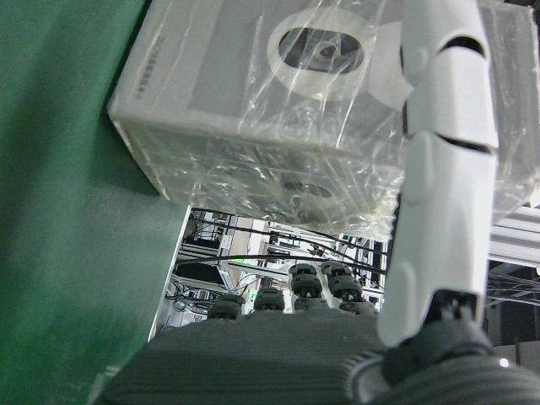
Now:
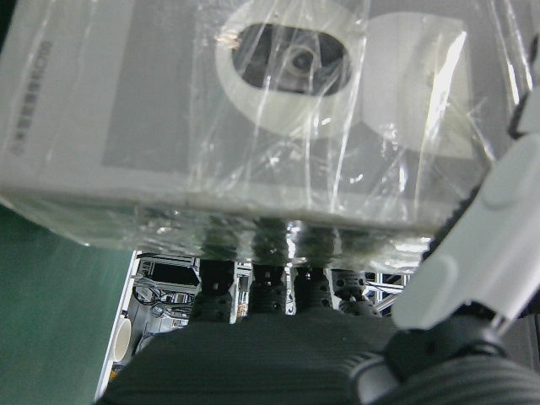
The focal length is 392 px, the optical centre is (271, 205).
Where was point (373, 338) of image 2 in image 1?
on the gripper
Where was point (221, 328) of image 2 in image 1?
on the gripper
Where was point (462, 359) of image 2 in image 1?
on the gripper
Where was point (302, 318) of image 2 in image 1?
on the gripper
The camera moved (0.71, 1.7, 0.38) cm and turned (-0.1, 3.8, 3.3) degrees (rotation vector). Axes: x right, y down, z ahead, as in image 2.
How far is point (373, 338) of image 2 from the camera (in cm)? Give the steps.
In image 1: it moves with the camera, so can't triangulate
Estimated depth ≈ 10.2 cm
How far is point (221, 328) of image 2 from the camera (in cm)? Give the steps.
In image 1: it moves with the camera, so can't triangulate
Estimated depth ≈ 10.7 cm
